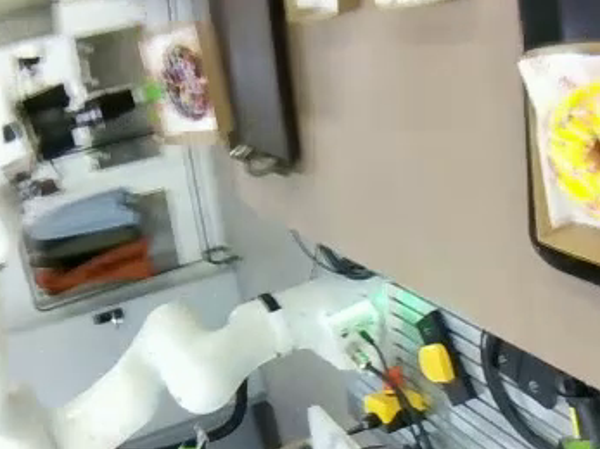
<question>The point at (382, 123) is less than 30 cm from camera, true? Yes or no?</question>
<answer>No</answer>
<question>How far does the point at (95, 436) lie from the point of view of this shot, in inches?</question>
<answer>33.8</answer>
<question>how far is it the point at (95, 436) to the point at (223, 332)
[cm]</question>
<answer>27.7</answer>
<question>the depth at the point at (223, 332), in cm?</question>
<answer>102.7</answer>
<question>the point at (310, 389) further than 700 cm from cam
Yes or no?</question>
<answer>No</answer>
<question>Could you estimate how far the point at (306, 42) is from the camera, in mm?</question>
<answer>803</answer>
